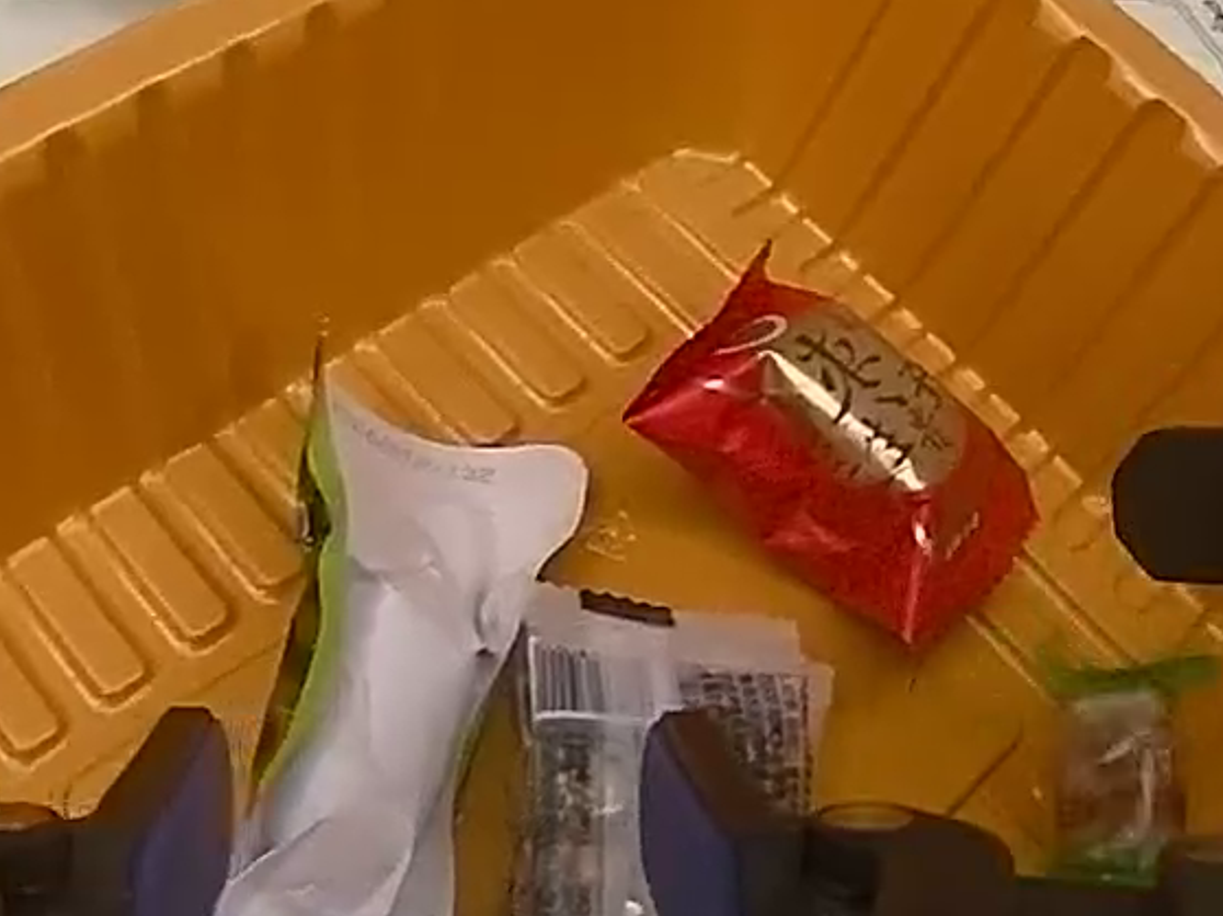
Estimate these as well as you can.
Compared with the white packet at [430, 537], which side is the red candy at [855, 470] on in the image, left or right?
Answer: right
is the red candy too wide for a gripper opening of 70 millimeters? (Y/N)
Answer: N
